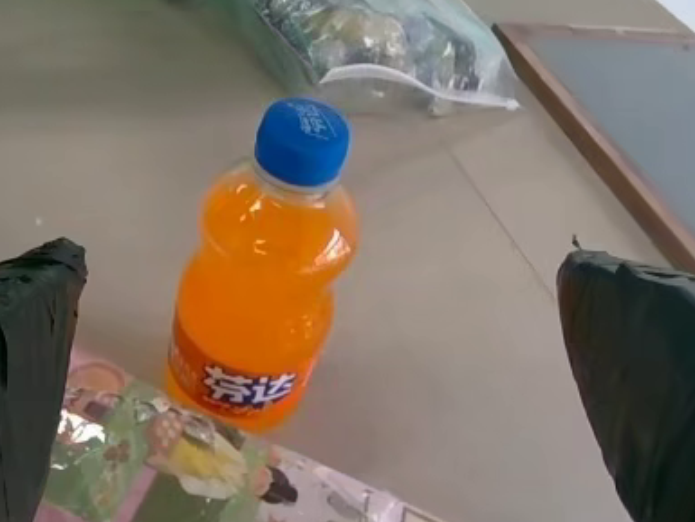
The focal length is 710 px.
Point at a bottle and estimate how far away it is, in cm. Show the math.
Position in the image: (280, 223)
Edge pixels: (202, 239), (332, 281)
Apparent size = √((332 − 202)² + (281 − 239)²) = 137 px
Physical size ≈ 4.6 cm
Distance = focal length × physical size / apparent size = 710 × 4.6 / 137 = 23.8 cm
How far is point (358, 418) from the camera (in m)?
0.31
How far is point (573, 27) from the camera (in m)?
0.60
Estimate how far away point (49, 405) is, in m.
0.09
